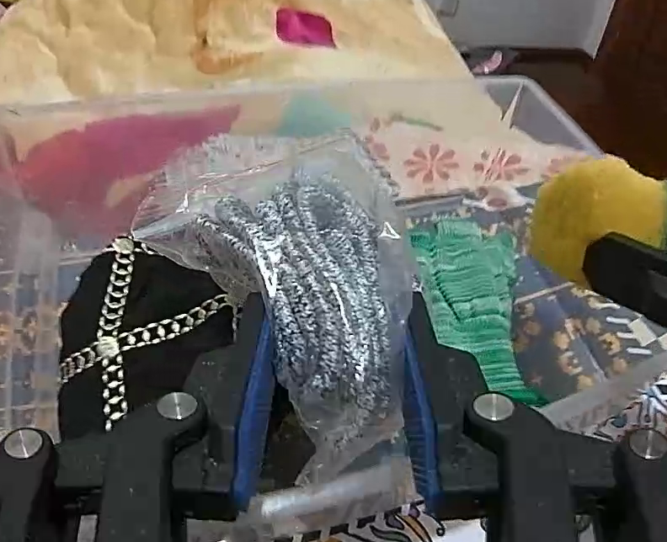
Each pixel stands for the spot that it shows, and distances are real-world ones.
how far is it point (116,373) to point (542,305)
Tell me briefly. Around 19.5 cm.
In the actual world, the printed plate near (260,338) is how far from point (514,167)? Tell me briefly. The camera can't see the printed plate from here.
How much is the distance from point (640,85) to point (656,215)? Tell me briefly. About 228.4 cm, straight-line.
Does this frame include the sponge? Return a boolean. true
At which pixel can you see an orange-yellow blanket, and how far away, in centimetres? (211,31), 60.7 cm
